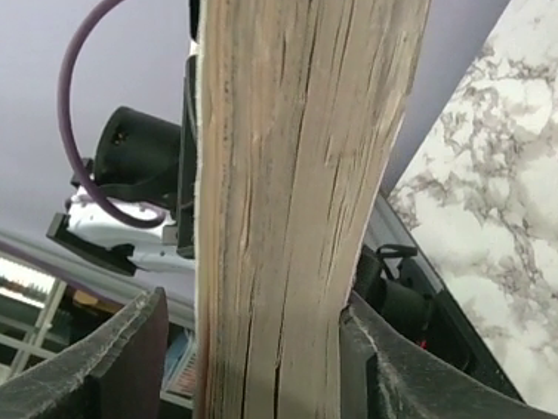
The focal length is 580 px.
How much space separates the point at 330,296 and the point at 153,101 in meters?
0.688

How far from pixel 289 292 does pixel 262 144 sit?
3.2 centimetres

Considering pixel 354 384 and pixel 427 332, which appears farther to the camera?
pixel 427 332

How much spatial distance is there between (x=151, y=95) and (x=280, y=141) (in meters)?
0.689

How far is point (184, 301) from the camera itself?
86.2 cm

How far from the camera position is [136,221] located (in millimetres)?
503

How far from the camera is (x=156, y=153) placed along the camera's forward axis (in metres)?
0.365

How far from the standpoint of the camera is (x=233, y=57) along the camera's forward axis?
4.33 inches

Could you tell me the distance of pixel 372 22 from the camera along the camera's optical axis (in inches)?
4.27

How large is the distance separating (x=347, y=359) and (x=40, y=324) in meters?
2.725

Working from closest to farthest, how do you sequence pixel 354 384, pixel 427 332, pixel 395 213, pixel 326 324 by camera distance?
pixel 354 384 < pixel 326 324 < pixel 427 332 < pixel 395 213

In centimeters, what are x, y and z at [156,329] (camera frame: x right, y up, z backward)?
(-2.8, -2.7, -13.1)

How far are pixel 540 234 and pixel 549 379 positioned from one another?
132mm

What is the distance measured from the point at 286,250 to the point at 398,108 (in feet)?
0.118

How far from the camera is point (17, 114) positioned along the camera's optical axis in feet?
2.500

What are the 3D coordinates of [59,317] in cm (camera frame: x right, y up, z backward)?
(-97.7, -48.2, -255.5)

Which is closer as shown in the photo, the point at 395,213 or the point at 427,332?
the point at 427,332

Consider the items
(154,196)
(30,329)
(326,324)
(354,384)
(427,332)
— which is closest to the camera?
(354,384)

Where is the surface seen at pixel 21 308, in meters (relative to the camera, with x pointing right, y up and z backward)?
(-1.229, -0.473, -2.729)

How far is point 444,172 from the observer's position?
2.303ft

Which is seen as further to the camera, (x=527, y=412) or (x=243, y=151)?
(x=243, y=151)

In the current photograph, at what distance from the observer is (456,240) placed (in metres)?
0.619

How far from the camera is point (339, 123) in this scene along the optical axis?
0.372 feet
